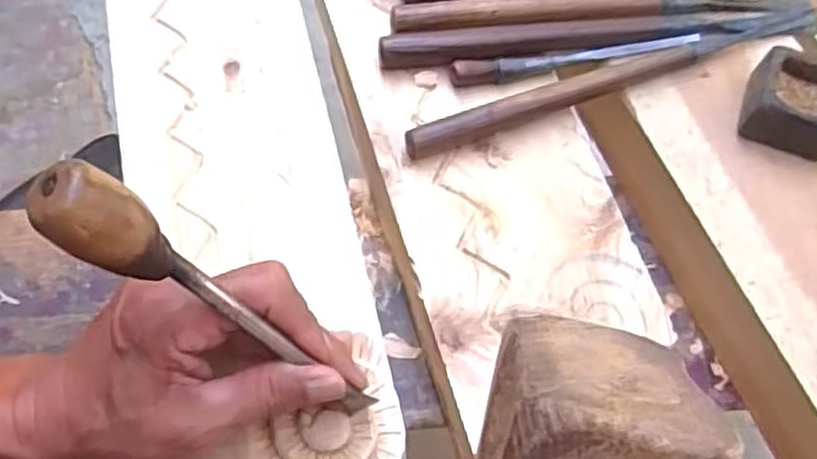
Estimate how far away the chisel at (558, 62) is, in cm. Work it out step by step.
Edge pixels: (448, 73), (695, 43)
Real size: about 14.4 cm
Size in the image = sqrt((695 - 448)^2 + (73 - 43)^2) = 249 px
Focal length: about 750 px
Distance from the camera = focal length * real size / size in the image = 750 * 14.4 / 249 = 43.4 cm
